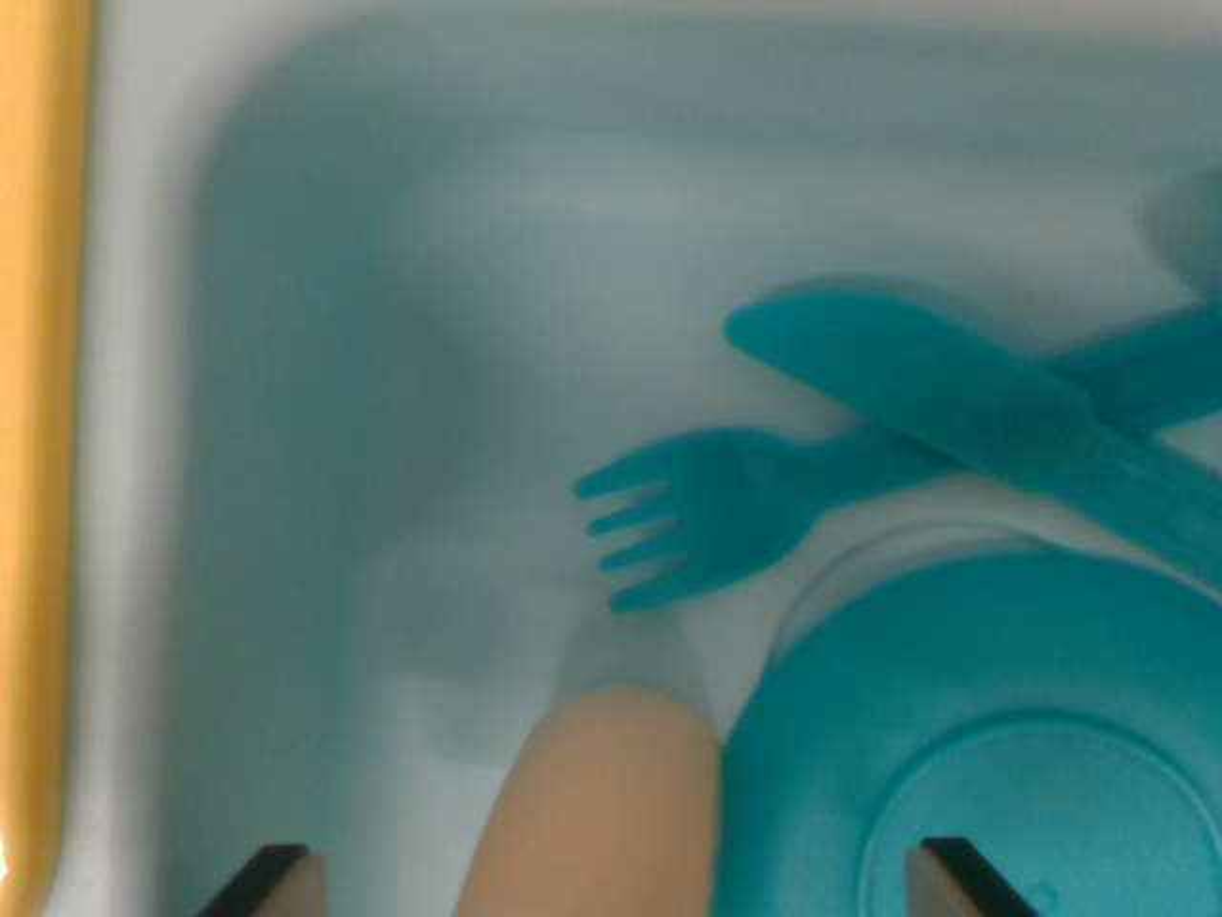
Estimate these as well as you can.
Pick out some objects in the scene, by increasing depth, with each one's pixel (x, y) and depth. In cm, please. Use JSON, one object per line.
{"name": "yellow plastic edge", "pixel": [44, 44], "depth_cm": 11.4}
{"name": "beige rounded object", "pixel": [608, 807], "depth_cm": 13.8}
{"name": "white plastic tub", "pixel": [371, 293], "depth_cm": 16.8}
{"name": "teal plastic plate", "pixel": [1058, 713], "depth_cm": 17.1}
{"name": "teal plastic knife", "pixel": [988, 407], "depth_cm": 17.2}
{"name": "teal plastic fork", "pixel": [718, 507], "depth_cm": 17.9}

